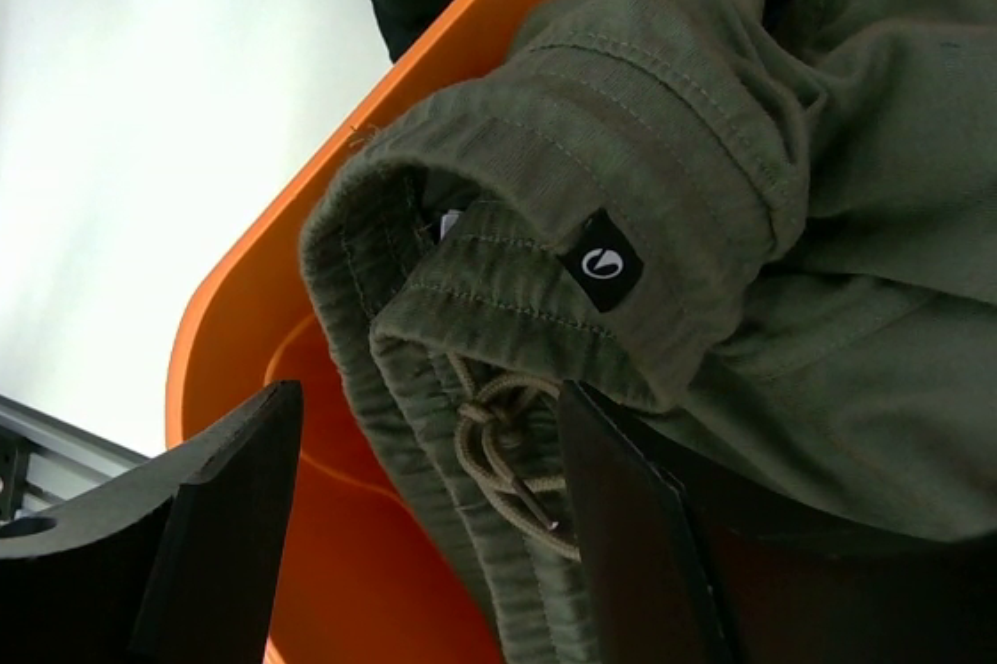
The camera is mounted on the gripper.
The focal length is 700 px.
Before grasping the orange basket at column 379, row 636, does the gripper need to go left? yes
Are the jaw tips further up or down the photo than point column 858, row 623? up
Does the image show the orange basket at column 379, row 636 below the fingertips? yes
